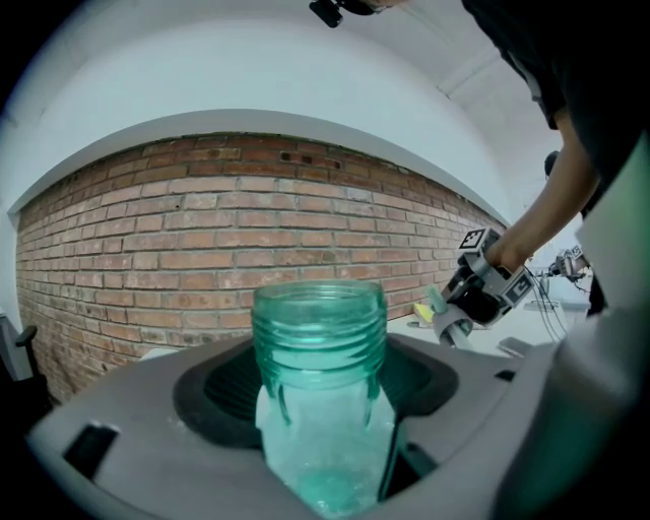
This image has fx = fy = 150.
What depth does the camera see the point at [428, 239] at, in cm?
68 cm.
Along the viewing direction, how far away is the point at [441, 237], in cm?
73 cm.
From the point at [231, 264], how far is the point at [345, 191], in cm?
46 cm.
